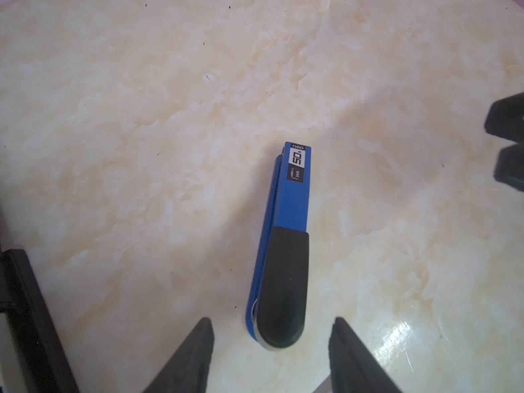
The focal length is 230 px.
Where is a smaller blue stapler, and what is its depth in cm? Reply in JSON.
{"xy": [275, 310], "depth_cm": 12.4}
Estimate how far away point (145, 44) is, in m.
0.261
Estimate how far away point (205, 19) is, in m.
0.281
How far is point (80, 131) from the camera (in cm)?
22.0
